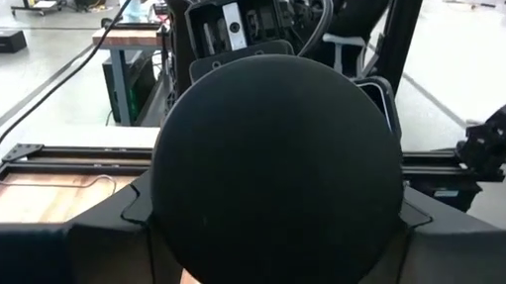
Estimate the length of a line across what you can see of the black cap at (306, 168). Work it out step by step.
Real size ≈ 5.0 cm
Opposite edges: (151, 170), (400, 168)
Size in pixels = √((400 - 151)² + (170 - 168)²) = 249 px
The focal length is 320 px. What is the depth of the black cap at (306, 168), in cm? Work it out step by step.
Distance from the camera = focal length × real size / size in pixels = 320 × 5.0 / 249 = 6.4 cm
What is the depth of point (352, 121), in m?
0.064
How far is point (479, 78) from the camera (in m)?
3.146
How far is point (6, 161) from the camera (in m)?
0.655
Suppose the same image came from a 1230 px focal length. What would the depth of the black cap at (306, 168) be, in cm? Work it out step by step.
Distance from the camera = focal length × real size / size in pixels = 1230 × 5.0 / 249 = 24.7 cm
